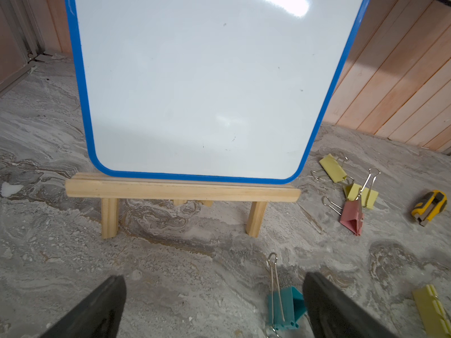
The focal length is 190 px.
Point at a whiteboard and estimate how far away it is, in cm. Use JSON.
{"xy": [207, 81], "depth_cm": 14.8}
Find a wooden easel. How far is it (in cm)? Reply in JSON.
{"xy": [88, 184], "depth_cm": 15.8}
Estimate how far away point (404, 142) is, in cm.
56.4
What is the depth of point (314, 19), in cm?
14.1
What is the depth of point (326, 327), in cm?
6.6
